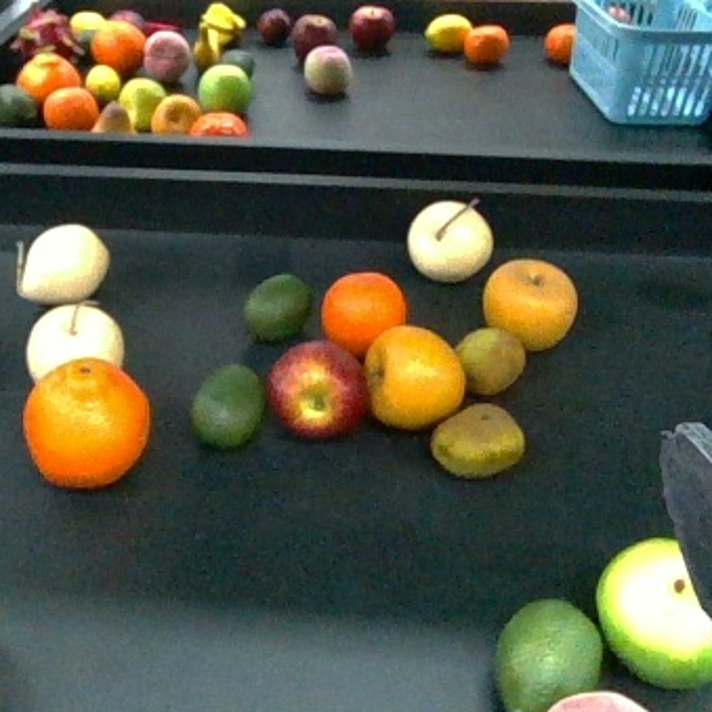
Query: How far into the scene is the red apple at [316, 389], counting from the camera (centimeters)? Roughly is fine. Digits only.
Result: 69
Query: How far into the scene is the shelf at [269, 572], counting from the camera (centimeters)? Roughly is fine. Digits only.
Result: 59
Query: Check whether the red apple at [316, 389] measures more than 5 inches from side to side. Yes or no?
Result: no
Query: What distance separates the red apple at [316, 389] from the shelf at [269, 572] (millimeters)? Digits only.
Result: 154
